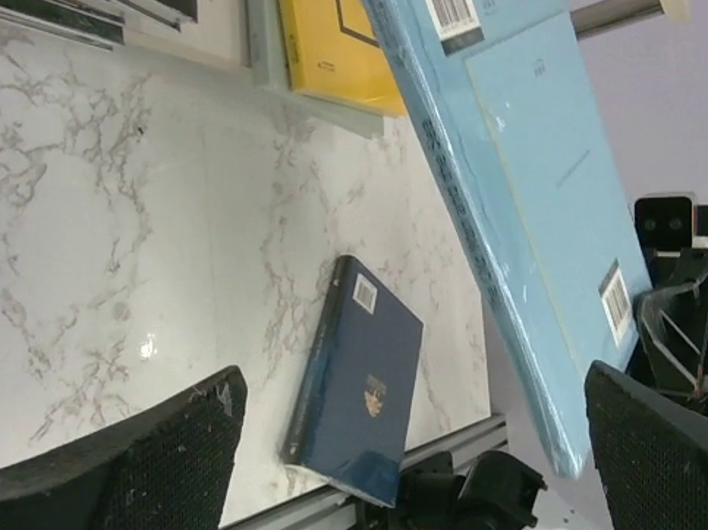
[request] If the arm drove the camera straight at either of the light blue book near 474,31 or the navy book near 346,435 at the same speed, which would leave less time to stop before impact? Answer in JSON.
[reply] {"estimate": "the light blue book"}
[request] If the navy book near 346,435 is pushed straight away from the light blue book near 474,31, which way does the navy book near 346,435 slide in the image, right or left? Answer in JSON.
[reply] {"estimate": "left"}
[request] If the picture were rotated 90 degrees clockwise, would the light blue book near 474,31 appear below or above the navy book near 346,435? Answer in JSON.
[reply] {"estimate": "below"}
